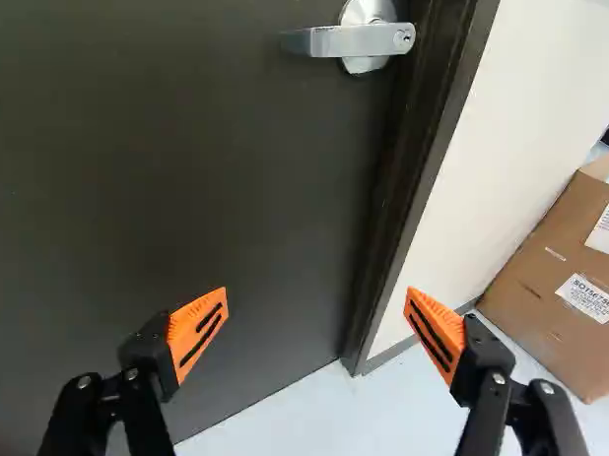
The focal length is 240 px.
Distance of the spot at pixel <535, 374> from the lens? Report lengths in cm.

87.0 cm.

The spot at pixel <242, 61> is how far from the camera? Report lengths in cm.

26.3 cm.

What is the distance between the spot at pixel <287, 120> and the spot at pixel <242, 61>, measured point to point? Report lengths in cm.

7.9 cm.

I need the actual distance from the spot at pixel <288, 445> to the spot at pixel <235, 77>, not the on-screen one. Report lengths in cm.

94.1 cm.

